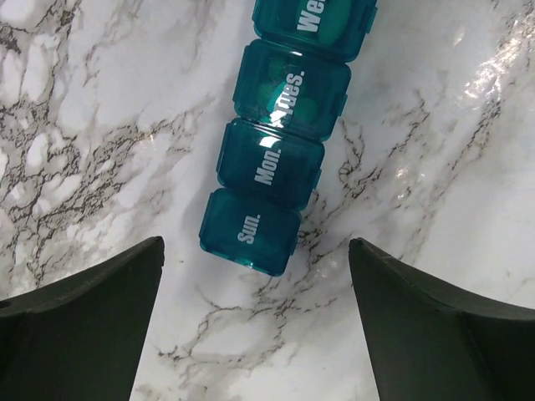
[request] Along the approach direction, how far is the teal pill organizer located at [266, 162] past the fingertips? Use metres.
[reply] 0.013 metres.
